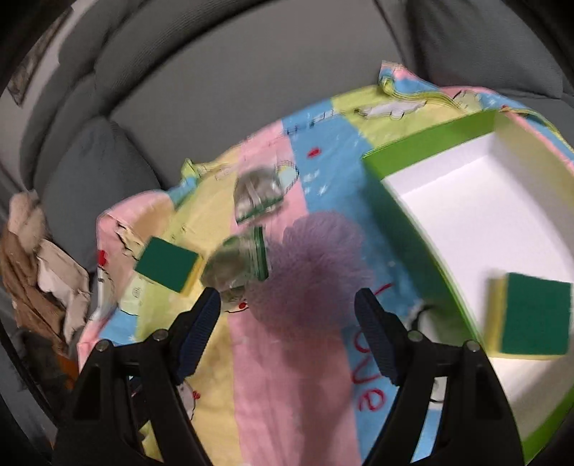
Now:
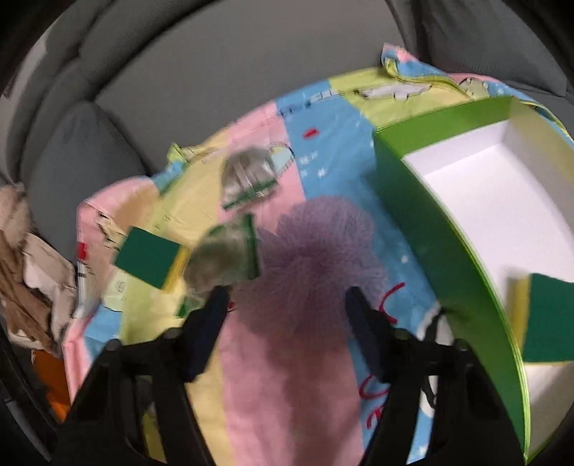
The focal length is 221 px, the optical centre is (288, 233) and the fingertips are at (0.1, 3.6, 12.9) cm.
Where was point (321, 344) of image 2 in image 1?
[318, 336]
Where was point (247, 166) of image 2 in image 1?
[257, 184]
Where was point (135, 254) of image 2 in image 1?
[155, 261]
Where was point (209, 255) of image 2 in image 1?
[224, 262]
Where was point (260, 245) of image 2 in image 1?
[269, 253]
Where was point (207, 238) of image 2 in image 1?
[222, 247]
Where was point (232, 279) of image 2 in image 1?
[245, 281]
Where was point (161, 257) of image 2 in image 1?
[179, 264]
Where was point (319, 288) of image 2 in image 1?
[316, 287]
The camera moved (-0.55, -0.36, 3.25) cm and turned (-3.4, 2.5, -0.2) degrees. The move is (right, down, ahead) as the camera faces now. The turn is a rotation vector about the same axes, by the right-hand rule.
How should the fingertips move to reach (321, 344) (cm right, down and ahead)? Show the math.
Match in image 1: (318, 336)
Lens distortion: large, but it has little effect on this depth
Corrected for the turn = (318, 336) rotated by (3.4, -2.5, 0.2) degrees = (307, 320)
Disparity in y = 320 - 344 = -24 px
Pixels from centre = 320 - 233 = 87 px
Depth = (focal length * move down - pixels from centre * move ahead) / disparity = (221 * (-0.36) - 87 * 3.25) / (-24) = (-79.56 - 282.75) / (-24) = -362.31 / (-24) = 15.1 cm
Right of the camera: about 2.4 cm
Down from the camera: about 8.4 cm
From the fingertips = (right, down, depth) - fingertips = (2.4, 8.4, 15.1) - (0.1, 3.6, 12.9) = (2.3, 4.8, 2.2) cm
Between the fingers? no
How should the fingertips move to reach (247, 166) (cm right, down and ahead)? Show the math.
Match in image 1: (257, 184)
Lens distortion: small
Corrected for the turn = (257, 184) rotated by (3.4, -2.5, 0.2) degrees = (247, 170)
Disparity in y = 170 - 166 = 4 px, too small to triangulate
Estimated depth: about 22.6 cm
Right of the camera: about -4.4 cm
Down from the camera: about -7.2 cm
From the fingertips = (right, down, depth) - fingertips = (-4.4, -7.2, 22.6) - (0.1, 3.6, 12.9) = (-4.5, -10.8, 9.7) cm
Between the fingers? no
